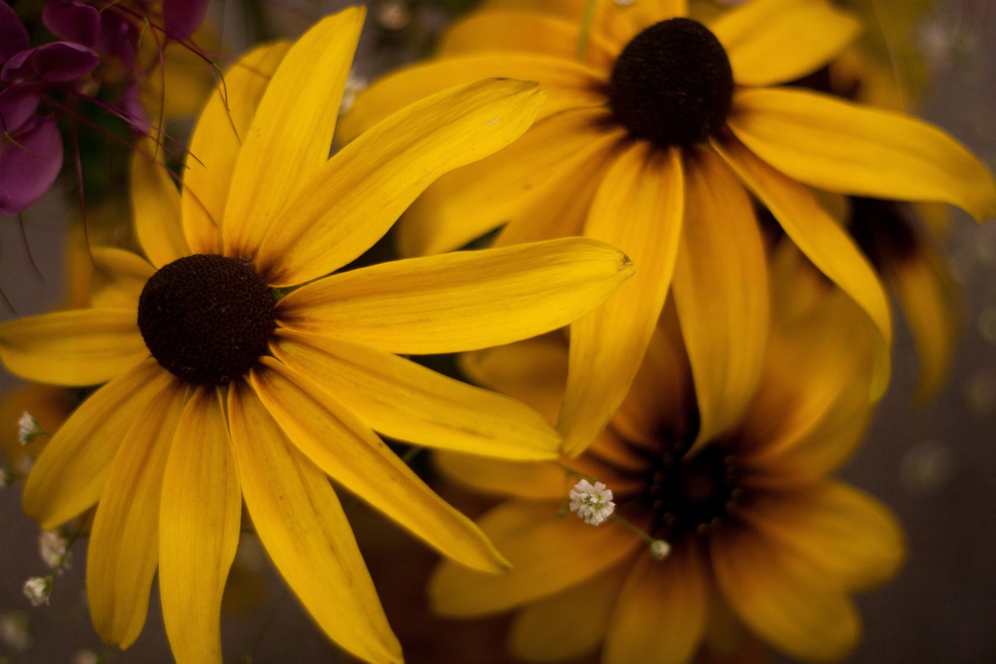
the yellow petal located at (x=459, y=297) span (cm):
4.1
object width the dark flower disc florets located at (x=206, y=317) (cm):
1.6
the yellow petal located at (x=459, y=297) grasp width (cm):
1.1
